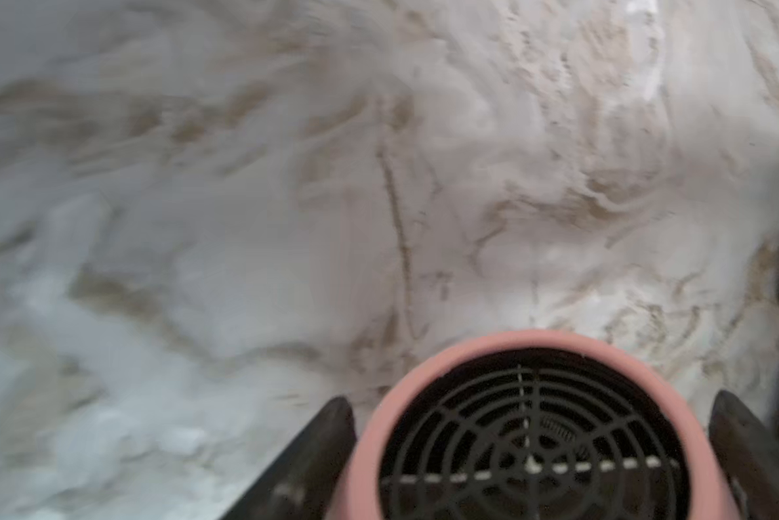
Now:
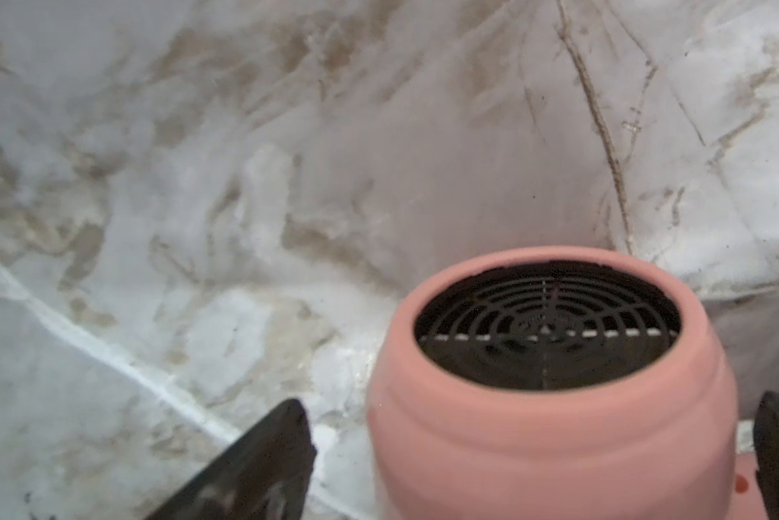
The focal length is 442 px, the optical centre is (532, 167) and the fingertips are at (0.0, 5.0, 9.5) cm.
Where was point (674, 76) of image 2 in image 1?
[451, 195]
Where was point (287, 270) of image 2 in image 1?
[64, 321]
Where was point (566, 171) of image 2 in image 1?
[368, 250]
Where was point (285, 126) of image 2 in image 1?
[113, 180]
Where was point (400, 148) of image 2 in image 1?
[228, 215]
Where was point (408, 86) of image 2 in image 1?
[249, 168]
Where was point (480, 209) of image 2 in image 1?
[293, 275]
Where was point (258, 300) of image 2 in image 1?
[10, 354]
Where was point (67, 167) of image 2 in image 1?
out of view
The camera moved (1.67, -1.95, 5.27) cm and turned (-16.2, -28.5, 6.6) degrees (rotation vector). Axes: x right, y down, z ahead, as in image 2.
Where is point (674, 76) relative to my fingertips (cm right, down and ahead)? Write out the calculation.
In image 1: (451, 195)
Lens distortion: small, but non-square pixels can throw off triangulation
Depth ~ 12.3 cm
Right of the camera = (x - centre x) * depth / focal length = (674 - 532) * 12.3 / 442 = 4.0 cm
Down from the camera = (y - centre y) * depth / focal length = (76 - 167) * 12.3 / 442 = -2.5 cm
Offset = (right, down, depth) - fingertips = (4.0, -2.5, 12.3) - (0.0, 5.0, 9.5) = (4.0, -7.5, 2.8) cm
Between the fingers? no
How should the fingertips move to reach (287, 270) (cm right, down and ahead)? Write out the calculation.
In image 1: (64, 321)
Lens distortion: small
With the camera's turn undone = (64, 321) rotated by (16.2, 28.5, -6.6) degrees = (406, 192)
Disparity in x = 406 - 287 = 119 px
Pixels from centre = 406 - 532 = -126 px
Depth = (focal length * move right - pixels from centre * move ahead) / disparity = (442 * 1.67 - (-126) * 5.27) / 119 = (738.14 - (-664.02)) / 119 = 1402.16 / 119 = 11.8 cm
Right of the camera ~ -6.5 cm
Down from the camera ~ 2.5 cm
Offset = (right, down, depth) - fingertips = (-6.5, 2.5, 11.8) - (0.0, 5.0, 9.5) = (-6.5, -2.5, 2.3) cm
Between the fingers? no
